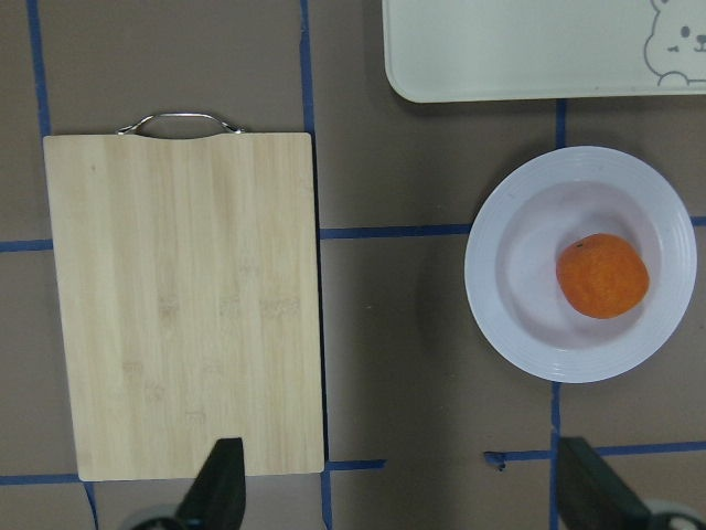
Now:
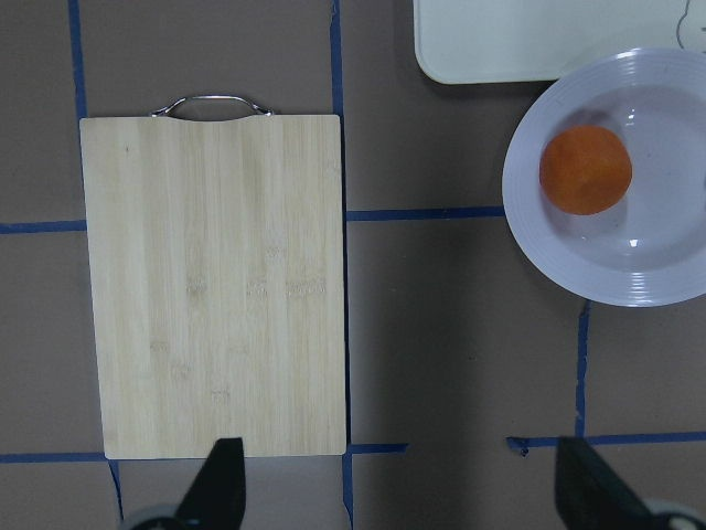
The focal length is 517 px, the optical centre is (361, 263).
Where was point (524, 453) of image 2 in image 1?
[501, 467]
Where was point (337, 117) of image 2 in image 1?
[307, 135]
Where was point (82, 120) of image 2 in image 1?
[45, 138]
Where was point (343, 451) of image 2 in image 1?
[321, 468]
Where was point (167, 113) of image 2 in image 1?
[133, 130]
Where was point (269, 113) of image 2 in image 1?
[239, 131]
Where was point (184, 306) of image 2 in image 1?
[156, 327]
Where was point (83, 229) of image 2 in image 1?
[49, 248]
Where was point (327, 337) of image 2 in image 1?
[302, 355]
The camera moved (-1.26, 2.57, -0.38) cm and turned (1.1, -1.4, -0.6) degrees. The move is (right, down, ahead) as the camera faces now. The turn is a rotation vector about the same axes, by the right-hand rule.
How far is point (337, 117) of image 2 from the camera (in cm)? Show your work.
Same point in image 1: (307, 135)
Lens distortion: small
Corrected for the turn = (307, 135) rotated by (-1.1, 1.4, 0.6) degrees = (321, 145)
Parallax in y = 145 − 117 = 28 px
Pixels from centre = 145 − 263 = -118 px
Depth = (focal length × move down − pixels from centre × move ahead) / parallax = (517 × 2.57 − (-118) × (-0.38)) / 28 = (1328.69 − 44.84) / 28 = 1283.85 / 28 = 45.9 cm
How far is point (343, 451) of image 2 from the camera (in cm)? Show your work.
Same point in image 1: (321, 468)
Lens distortion: small
Corrected for the turn = (321, 468) rotated by (-1.1, 1.4, 0.6) degrees = (331, 479)
Parallax in y = 479 − 451 = 28 px
Pixels from centre = 479 − 263 = 216 px
Depth = (focal length × move down − pixels from centre × move ahead) / parallax = (517 × 2.57 − 216 × (-0.38)) / 28 = (1328.69 − (-82.08)) / 28 = 1410.77 / 28 = 50.4 cm
